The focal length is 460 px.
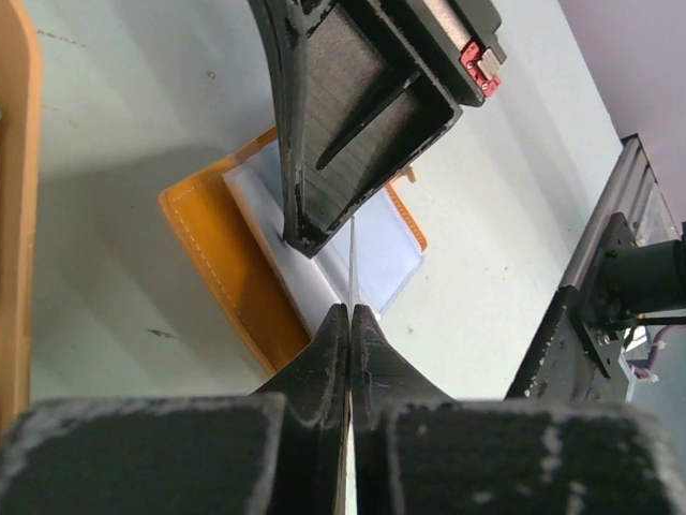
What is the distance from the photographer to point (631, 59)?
59.7cm

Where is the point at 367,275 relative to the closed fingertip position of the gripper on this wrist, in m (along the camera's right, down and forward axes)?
(0.009, -0.010, 0.069)

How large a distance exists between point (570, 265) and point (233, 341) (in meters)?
0.335

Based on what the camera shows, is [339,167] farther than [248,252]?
No

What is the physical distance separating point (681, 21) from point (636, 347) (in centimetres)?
41.0

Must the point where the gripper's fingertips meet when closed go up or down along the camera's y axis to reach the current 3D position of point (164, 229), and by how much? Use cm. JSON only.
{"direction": "up", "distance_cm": 2.9}

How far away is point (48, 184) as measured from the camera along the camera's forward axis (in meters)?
0.157

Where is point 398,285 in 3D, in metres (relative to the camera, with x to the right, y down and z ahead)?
(0.028, 0.014, 0.231)

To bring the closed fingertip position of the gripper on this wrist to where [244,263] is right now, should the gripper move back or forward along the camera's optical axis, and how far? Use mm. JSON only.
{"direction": "forward", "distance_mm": 39}

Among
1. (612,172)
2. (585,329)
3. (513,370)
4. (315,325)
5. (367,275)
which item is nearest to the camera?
(315,325)

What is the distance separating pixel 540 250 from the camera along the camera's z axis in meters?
0.376

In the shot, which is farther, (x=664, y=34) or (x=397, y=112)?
(x=664, y=34)

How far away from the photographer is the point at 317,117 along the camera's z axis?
6.26 inches

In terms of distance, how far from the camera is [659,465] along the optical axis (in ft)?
0.098

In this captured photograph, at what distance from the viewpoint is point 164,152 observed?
0.185 m

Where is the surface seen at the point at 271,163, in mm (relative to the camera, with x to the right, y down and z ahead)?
(-30, -40, 197)

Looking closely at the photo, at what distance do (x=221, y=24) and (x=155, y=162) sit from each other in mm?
82

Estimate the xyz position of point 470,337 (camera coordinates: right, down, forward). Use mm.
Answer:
(80, 50, 289)

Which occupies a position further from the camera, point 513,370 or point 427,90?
point 513,370

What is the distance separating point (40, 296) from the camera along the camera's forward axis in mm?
148

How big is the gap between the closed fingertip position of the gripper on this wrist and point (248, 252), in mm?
62

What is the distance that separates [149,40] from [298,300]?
12.4 cm

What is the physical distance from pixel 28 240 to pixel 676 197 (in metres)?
0.789

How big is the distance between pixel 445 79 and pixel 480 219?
0.607 feet

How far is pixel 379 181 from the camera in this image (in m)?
0.175

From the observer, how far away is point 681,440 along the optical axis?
487mm

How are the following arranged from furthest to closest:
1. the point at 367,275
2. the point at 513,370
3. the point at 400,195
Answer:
the point at 513,370, the point at 400,195, the point at 367,275
